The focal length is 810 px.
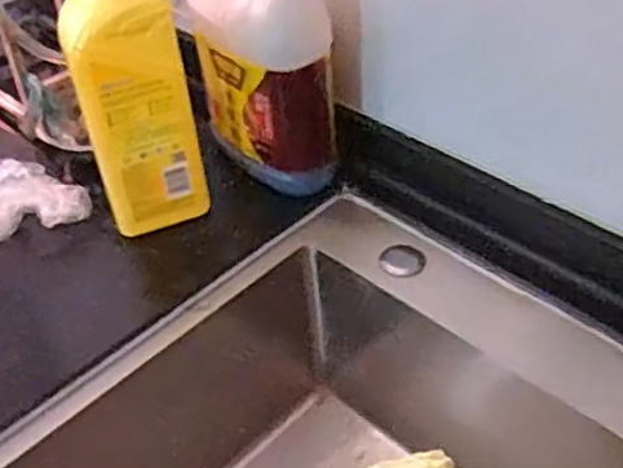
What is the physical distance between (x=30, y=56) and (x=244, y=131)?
1.361 ft

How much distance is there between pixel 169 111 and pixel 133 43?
0.07 metres

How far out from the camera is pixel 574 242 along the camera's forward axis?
68.5 cm

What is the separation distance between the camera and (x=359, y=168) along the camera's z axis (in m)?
0.75

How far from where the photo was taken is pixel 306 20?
0.63 meters

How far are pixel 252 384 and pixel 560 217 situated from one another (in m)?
0.31

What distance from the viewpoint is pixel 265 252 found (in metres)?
0.70

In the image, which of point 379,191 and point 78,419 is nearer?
point 78,419

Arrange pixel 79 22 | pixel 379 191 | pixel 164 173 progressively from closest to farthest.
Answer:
1. pixel 79 22
2. pixel 164 173
3. pixel 379 191

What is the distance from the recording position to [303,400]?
79.5 cm

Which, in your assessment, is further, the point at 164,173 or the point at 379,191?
the point at 379,191

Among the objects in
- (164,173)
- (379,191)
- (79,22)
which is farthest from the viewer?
(379,191)

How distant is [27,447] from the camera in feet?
1.89

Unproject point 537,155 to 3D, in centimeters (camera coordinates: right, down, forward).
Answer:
(21.1, -7.3, 76.3)

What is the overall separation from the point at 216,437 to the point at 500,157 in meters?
0.37

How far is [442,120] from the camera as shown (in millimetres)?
759

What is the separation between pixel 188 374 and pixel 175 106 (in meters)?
0.22

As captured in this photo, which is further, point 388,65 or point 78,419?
point 388,65

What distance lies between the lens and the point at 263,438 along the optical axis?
769 mm

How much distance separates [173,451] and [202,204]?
21.6cm

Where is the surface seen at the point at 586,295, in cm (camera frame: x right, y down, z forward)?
(22.9, 5.1, 68.1)

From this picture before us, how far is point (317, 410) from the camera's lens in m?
0.80

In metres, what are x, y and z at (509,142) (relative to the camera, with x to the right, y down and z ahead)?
(0.186, -0.086, 0.764)
